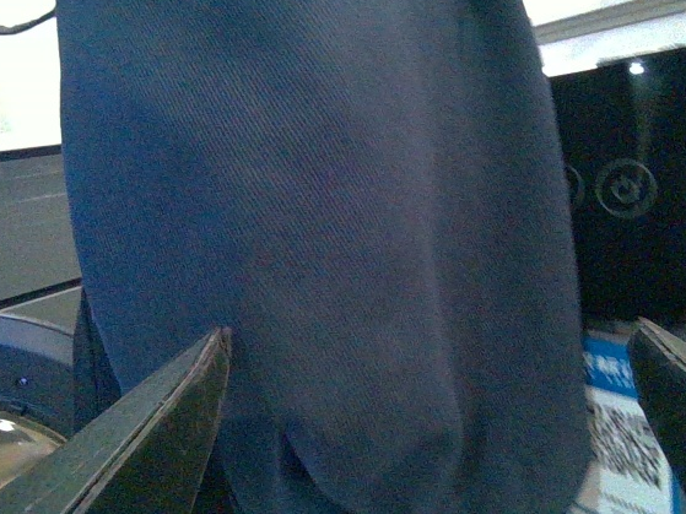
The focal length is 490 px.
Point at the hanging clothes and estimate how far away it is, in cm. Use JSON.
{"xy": [314, 209], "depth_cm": 10.3}
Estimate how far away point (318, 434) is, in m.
0.106
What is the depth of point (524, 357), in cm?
15.5
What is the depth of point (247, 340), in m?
0.103
